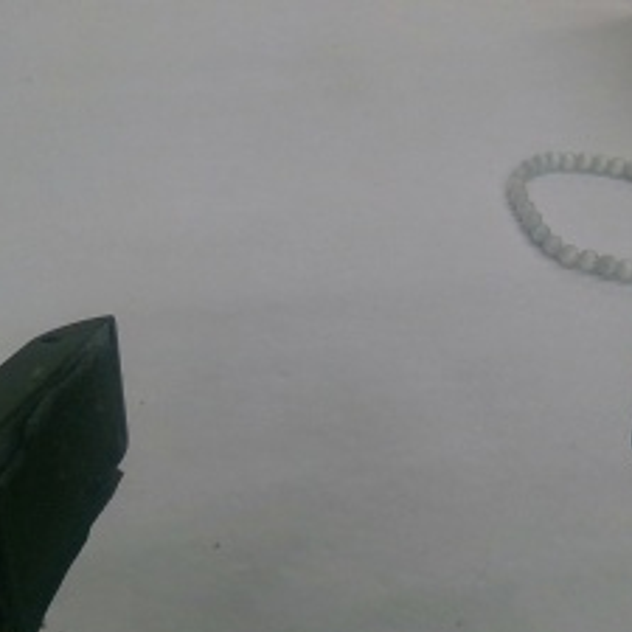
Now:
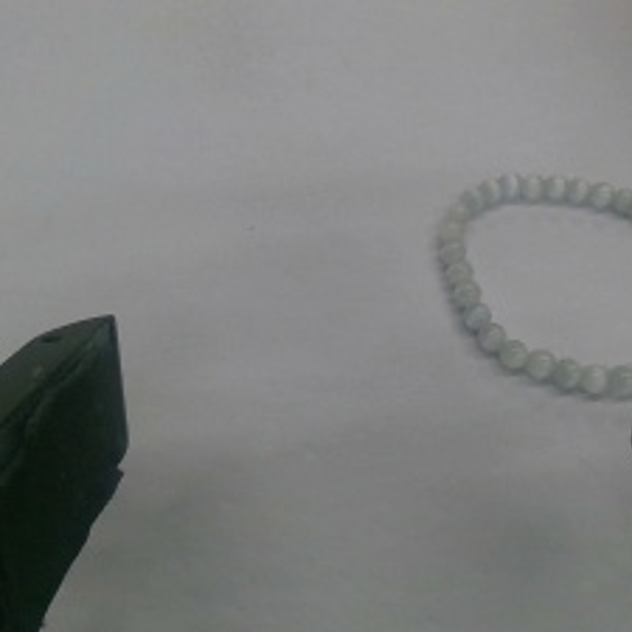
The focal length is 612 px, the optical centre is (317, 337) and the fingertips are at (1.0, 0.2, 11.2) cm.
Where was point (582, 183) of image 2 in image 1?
[604, 158]
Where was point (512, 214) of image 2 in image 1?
[555, 179]
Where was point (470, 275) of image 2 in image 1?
[533, 209]
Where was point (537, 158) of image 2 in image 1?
[571, 142]
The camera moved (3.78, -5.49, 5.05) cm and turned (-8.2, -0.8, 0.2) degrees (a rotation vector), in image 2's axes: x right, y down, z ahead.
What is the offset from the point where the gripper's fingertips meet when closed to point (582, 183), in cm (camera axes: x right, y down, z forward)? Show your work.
In image 1: (604, 158)
Lens distortion: small
Corrected for the turn = (604, 158) rotated by (8.2, 0.8, -0.2) degrees = (630, 55)
Shift in y = 55 − 183 = -128 px
Pixels from centre = 55 − 337 = -282 px
Depth = (focal length × move down − pixels from centre × move ahead) ÷ shift = (612 × (-5.49) − (-282) × 5.05) ÷ (-128) = (-3359.88 − (-1424.1)) ÷ (-128) = -1935.78 ÷ (-128) = 15.1 cm
Right of the camera = (x − centre x) × depth ÷ focal length = (582 − 317) × 15.1 ÷ 612 = 6.5 cm
Down from the camera = (y − centre y) × depth ÷ focal length = (183 − 337) × 15.1 ÷ 612 = -3.8 cm
Offset = (right, down, depth) − fingertips = (6.5, -3.8, 15.1) − (1.0, 0.2, 11.2) = (5.5, -4.0, 3.9) cm
Would the fingertips close on that exact spot? no
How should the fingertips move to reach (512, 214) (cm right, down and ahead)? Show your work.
In image 1: (555, 179)
Lens distortion: small
Corrected for the turn = (555, 179) rotated by (8.2, 0.8, -0.2) degrees = (576, 79)
Shift in y = 79 − 214 = -135 px
Pixels from centre = 79 − 337 = -258 px
Depth = (focal length × move down − pixels from centre × move ahead) ÷ shift = (612 × (-5.49) − (-258) × 5.05) ÷ (-135) = (-3359.88 − (-1302.9)) ÷ (-135) = -2056.98 ÷ (-135) = 15.2 cm
Right of the camera = (x − centre x) × depth ÷ focal length = (512 − 317) × 15.2 ÷ 612 = 4.8 cm
Down from the camera = (y − centre y) × depth ÷ focal length = (214 − 337) × 15.2 ÷ 612 = -3.1 cm
Offset = (right, down, depth) − fingertips = (4.8, -3.1, 15.2) − (1.0, 0.2, 11.2) = (3.8, -3.3, 4.0) cm
Would the fingertips close on that exact spot? no
